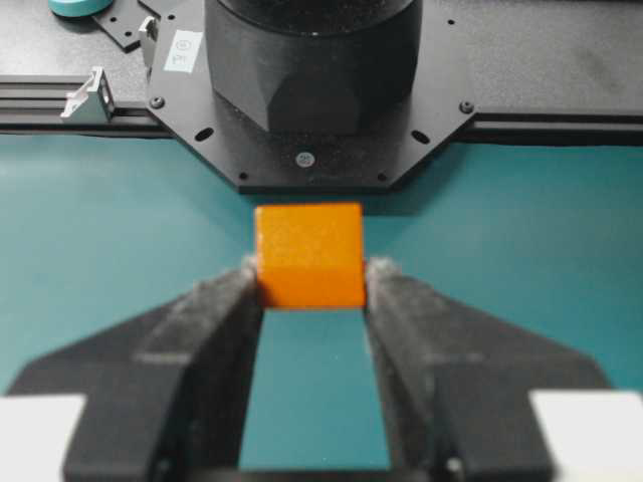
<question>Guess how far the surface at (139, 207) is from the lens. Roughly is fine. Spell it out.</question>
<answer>Thirty-five centimetres</answer>
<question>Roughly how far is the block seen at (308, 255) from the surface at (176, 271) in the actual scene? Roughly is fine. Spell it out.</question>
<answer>Nineteen centimetres</answer>
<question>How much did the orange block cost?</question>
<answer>I can't tell the block's price from this photo.</answer>
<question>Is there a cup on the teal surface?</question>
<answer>No, I don't see one.</answer>
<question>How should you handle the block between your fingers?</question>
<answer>I should keep a steady, even grip on its opposite sides so it doesn't slip or twist.</answer>
